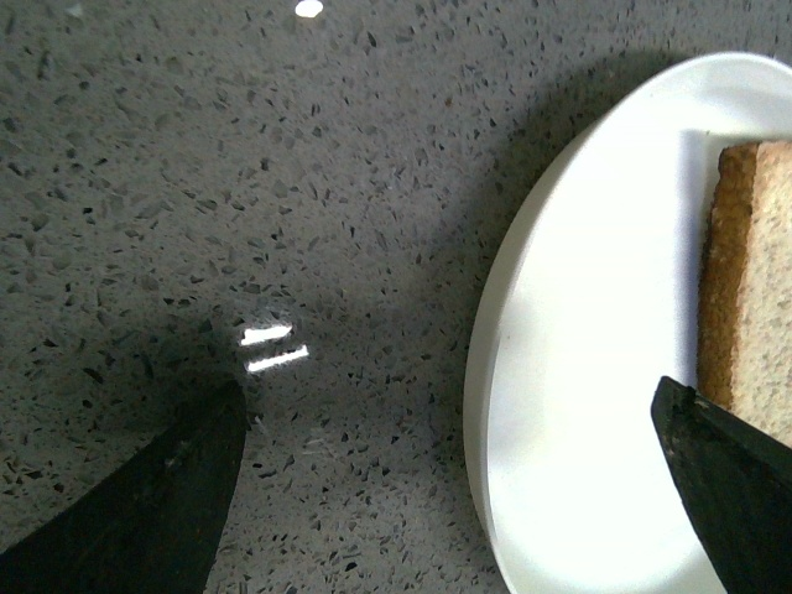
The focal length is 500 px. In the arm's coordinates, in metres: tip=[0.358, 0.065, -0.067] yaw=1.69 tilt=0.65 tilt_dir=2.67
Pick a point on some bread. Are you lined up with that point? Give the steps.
Bread: pixel (746, 272)
Going straight down, the gripper lands at: (408, 380)
Error right in the image ~ 0.108 m
Error up in the image ~ 0.030 m
Image right, in the arm's axes = (cos(yaw), sin(yaw)) = (cos(1.69), sin(1.69)) = (-0.119, 0.993)
Image up, in the arm's axes = (-sin(yaw), cos(yaw)) = (-0.993, -0.119)
Move = error right * image right + error up * image up = 0.108 * (-0.119, 0.993) + 0.030 * (-0.993, -0.119) = (-0.043, 0.104) m
Target = tip + move = (0.358, 0.065) + (-0.043, 0.104) = (0.315, 0.169) m
Length of the move = sqrt((-0.043)**2 + 0.104**2) = 0.113 m
Lined up (within 0.02 m)? 0.113 >= 0.02, so no
